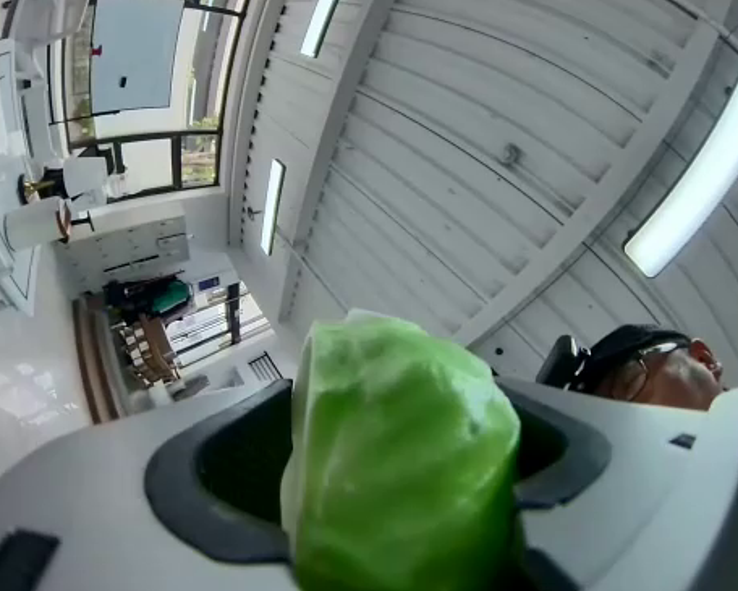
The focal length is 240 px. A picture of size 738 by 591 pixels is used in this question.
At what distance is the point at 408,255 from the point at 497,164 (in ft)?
3.22

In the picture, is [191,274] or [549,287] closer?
[549,287]

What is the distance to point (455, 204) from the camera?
157.1 cm

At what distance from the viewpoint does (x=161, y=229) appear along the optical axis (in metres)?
2.90

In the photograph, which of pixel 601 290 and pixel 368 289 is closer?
pixel 601 290

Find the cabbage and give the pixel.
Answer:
(398, 501)

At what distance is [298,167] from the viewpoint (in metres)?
2.54

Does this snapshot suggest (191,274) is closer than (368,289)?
No

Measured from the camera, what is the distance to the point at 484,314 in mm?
1675

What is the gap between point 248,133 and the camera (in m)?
2.97

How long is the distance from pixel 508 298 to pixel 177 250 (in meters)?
4.44

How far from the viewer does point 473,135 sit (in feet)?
4.25

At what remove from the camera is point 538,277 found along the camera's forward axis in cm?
133.4

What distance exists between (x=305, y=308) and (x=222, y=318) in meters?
3.01

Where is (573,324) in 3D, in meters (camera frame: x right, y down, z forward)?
(1.318, 0.223, 1.314)

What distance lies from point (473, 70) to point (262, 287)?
169.13 inches

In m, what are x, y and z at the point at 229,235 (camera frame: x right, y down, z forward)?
(-2.666, -1.085, 4.209)

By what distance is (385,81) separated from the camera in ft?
4.92
